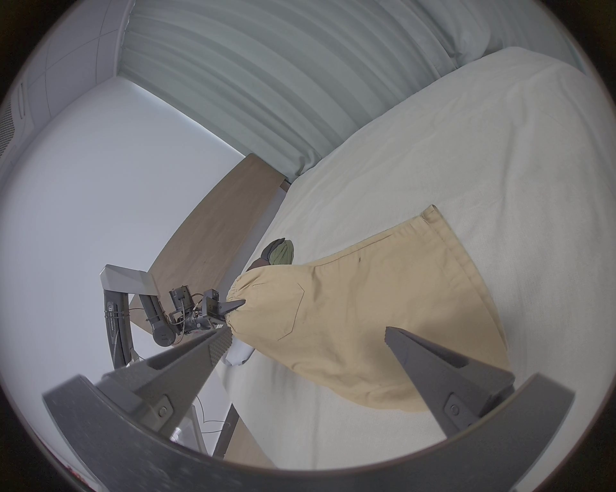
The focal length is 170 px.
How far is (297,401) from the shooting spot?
226mm

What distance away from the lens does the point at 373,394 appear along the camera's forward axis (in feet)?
0.483

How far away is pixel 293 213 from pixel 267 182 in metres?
0.644

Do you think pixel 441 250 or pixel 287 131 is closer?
pixel 441 250

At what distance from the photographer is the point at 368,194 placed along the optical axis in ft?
1.394

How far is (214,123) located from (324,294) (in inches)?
61.95

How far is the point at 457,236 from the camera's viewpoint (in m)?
0.182

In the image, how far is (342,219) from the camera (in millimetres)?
458

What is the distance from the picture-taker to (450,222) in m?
0.199

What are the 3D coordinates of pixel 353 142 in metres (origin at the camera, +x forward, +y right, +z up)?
(0.849, 0.268, 0.609)

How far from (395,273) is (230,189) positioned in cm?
122.7

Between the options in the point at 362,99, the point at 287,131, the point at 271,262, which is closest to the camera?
the point at 271,262

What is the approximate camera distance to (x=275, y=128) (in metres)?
1.093

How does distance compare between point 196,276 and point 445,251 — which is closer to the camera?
point 445,251

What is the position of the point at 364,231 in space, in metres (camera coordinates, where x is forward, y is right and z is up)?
(0.356, 0.126, 0.035)

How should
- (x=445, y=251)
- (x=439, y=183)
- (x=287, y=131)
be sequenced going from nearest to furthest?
(x=445, y=251) → (x=439, y=183) → (x=287, y=131)

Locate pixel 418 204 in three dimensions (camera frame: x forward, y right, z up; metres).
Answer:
(0.272, 0.208, 0.080)

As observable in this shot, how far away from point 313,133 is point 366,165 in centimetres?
77.8

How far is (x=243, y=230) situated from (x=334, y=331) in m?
1.012

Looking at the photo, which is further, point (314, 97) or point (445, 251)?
point (314, 97)

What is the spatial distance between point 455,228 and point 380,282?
0.459ft

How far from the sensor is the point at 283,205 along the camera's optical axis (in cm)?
116.4

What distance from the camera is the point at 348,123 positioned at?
3.093 ft
